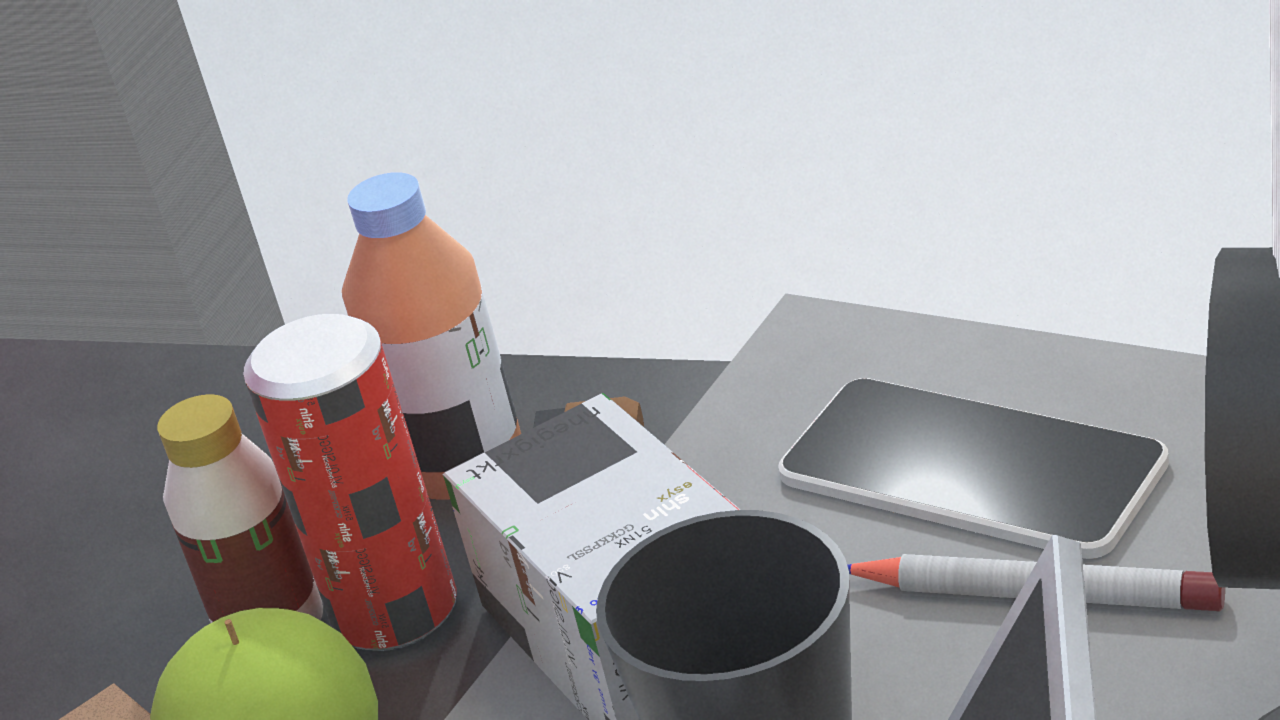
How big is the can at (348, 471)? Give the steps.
True span ≈ 14.0 cm
Opposite edges: (298, 319), (407, 645)
Span in the image = sqrt((407 - 298)^2 + (645 - 319)^2) = 344 px
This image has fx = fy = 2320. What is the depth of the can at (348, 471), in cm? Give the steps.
Distance = focal length * true span / span in the image = 2320 * 14.0 / 344 = 94.4 cm
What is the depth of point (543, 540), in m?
0.856
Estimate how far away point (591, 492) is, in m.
0.874
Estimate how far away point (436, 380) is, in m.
0.973
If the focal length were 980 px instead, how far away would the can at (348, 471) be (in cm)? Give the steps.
Distance = focal length * true span / span in the image = 980 * 14.0 / 344 = 39.9 cm
